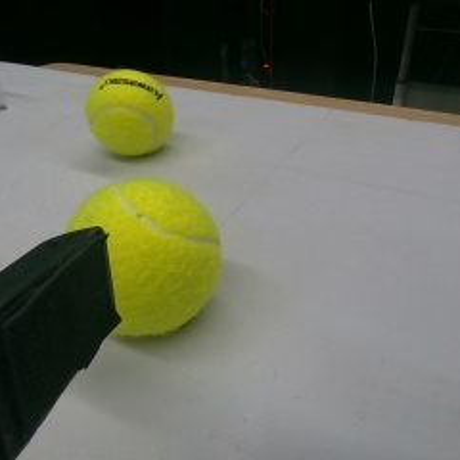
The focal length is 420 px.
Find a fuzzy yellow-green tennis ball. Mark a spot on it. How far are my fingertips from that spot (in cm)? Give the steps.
Where the fingertips would meet: at (313, 254), depth ~ 11.2 cm
Fuzzy yellow-green tennis ball: at (156, 221), depth ~ 15.7 cm
Ahead = object depth - fingertip depth = 15.7 - 11.2 = 4.5 cm
Right of the fingertips ~ -5.6 cm
Down from the fingertips ~ -1.0 cm
Distance = sqrt(ahead**2 + right**2 + down**2) = sqrt(4.5**2 + (-5.6)**2 + (-1.0)**2) = 7.3 cm
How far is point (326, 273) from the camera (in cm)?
22.4
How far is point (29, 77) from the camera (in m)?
0.53
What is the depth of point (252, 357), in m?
0.18
